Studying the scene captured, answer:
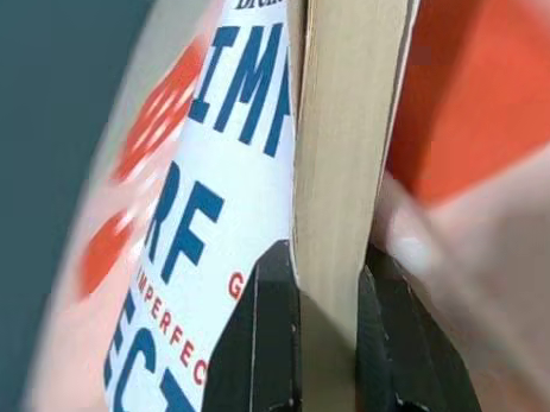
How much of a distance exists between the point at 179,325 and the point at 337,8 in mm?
107

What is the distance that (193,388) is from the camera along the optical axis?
133 millimetres

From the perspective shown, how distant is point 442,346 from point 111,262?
0.22 m

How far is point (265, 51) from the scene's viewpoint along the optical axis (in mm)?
152

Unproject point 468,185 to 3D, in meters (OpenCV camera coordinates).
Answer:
(0.043, -0.005, 0.106)

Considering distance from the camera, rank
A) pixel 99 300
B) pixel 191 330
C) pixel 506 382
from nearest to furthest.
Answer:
pixel 506 382, pixel 191 330, pixel 99 300

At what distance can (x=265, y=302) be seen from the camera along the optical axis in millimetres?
81

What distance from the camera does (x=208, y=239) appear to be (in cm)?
15.0

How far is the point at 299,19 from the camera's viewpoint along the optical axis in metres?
0.09

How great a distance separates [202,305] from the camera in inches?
5.56

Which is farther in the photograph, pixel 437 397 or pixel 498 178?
pixel 498 178

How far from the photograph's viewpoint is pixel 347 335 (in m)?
0.09

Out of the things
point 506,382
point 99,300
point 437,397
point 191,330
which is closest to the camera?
point 437,397

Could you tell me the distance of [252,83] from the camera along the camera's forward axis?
0.15 m

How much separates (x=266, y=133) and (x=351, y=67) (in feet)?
0.19

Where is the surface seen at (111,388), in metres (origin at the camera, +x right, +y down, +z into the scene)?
(-0.061, 0.068, 0.180)

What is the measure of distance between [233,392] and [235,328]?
1.2cm

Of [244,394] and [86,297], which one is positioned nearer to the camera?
[244,394]

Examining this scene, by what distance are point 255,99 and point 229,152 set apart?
19mm

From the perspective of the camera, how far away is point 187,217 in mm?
167

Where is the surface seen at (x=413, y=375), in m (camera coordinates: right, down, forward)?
(0.020, 0.024, 0.070)

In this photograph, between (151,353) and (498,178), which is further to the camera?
(151,353)
